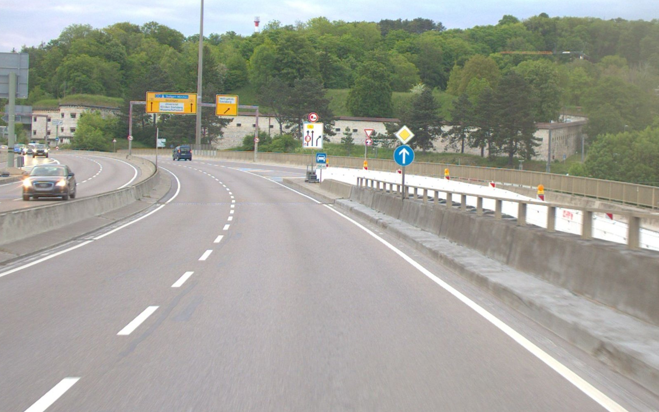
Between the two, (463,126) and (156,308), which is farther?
(463,126)

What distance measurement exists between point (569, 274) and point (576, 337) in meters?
4.22

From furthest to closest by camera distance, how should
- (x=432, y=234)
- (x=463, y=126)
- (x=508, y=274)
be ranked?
(x=463, y=126), (x=432, y=234), (x=508, y=274)

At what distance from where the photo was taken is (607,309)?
14424 mm

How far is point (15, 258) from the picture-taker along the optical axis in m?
24.2

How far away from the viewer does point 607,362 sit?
1178cm

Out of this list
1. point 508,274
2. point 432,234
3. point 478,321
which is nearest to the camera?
point 478,321

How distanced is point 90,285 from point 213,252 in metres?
7.37

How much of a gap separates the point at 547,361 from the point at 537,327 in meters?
2.68

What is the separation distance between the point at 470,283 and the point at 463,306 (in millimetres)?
3478

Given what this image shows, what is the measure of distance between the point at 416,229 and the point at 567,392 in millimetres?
22849

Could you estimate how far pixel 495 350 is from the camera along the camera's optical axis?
1259 centimetres

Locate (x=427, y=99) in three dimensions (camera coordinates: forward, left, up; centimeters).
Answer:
(3994, -278, 299)

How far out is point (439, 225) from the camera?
33.1 meters

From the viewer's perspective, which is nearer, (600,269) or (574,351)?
(574,351)

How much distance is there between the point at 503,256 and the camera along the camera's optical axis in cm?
2289

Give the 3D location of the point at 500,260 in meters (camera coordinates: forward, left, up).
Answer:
(22.27, -2.71, -0.86)

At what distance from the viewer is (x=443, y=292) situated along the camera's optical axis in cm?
1831

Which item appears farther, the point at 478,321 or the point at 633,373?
the point at 478,321

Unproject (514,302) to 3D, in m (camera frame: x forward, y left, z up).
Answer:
(17.10, -2.25, -1.16)

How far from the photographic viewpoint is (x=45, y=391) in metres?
9.96

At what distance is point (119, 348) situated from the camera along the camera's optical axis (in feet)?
40.9

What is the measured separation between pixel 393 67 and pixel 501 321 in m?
25.5
